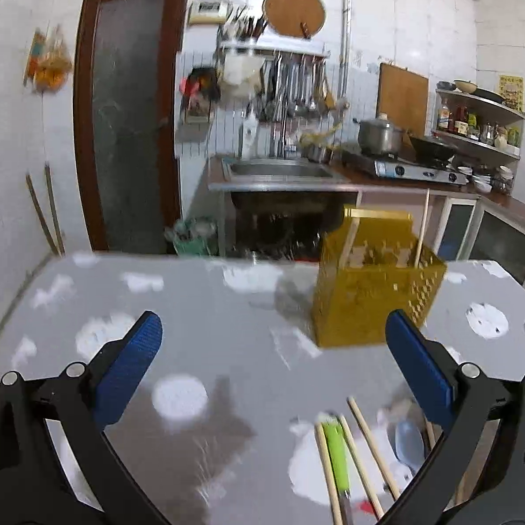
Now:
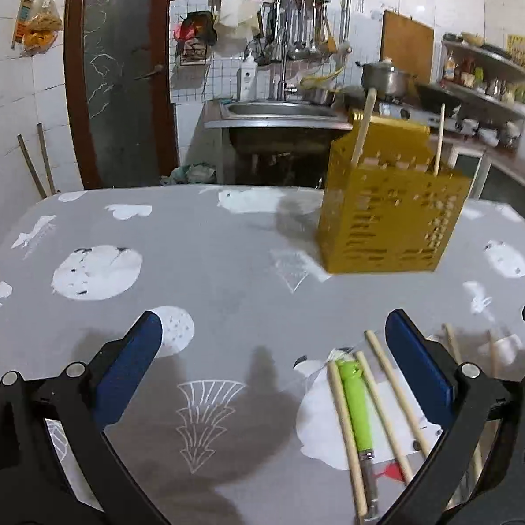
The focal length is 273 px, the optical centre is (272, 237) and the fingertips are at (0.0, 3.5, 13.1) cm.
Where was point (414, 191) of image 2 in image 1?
[394, 280]
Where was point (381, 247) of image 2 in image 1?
[367, 324]
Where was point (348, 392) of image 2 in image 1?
[331, 444]
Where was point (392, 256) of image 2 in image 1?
[376, 331]
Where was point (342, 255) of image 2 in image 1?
[332, 332]
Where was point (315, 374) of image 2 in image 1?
[305, 433]
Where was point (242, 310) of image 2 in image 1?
[245, 382]
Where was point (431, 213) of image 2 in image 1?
[410, 296]
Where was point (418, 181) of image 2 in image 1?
[397, 275]
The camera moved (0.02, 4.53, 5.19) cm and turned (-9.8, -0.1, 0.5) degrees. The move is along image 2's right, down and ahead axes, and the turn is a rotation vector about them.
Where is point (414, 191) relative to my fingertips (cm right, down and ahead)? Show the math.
Match in image 1: (394, 280)
Lens distortion: too large to triangulate
Estimated depth ≈ 23.9 cm
Right of the camera ≈ 14.0 cm
Down from the camera ≈ -4.5 cm
Offset = (right, down, depth) - fingertips = (14.0, -4.5, 23.9) - (0.0, 3.5, 13.1) = (14.0, -8.0, 10.8) cm
Between the fingers? no
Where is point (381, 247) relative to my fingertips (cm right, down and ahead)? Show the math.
Match in image 1: (367, 324)
Lens distortion: too large to triangulate
Estimated depth ≈ 27.9 cm
Right of the camera ≈ 11.9 cm
Down from the camera ≈ 1.1 cm
Offset = (right, down, depth) - fingertips = (11.9, 1.1, 27.9) - (0.0, 3.5, 13.1) = (11.9, -2.4, 14.8) cm
Between the fingers? no
